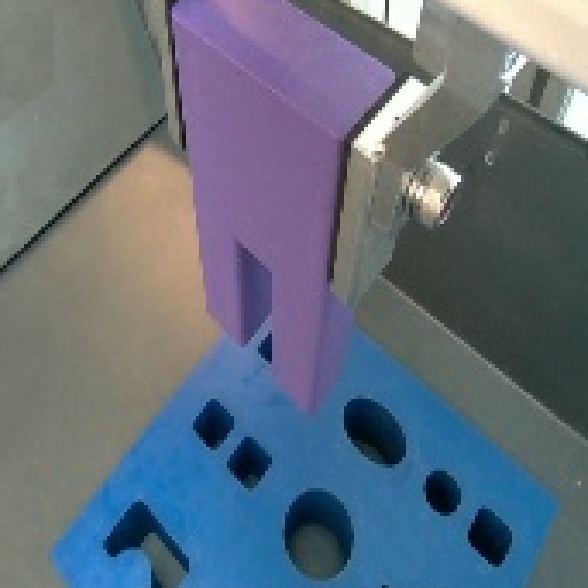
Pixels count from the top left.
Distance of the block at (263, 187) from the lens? 14 centimeters
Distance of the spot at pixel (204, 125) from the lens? 14 centimeters
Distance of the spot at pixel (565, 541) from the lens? 39 centimeters
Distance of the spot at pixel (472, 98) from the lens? 10 centimeters
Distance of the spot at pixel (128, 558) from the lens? 32 centimeters
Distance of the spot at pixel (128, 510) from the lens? 33 centimeters
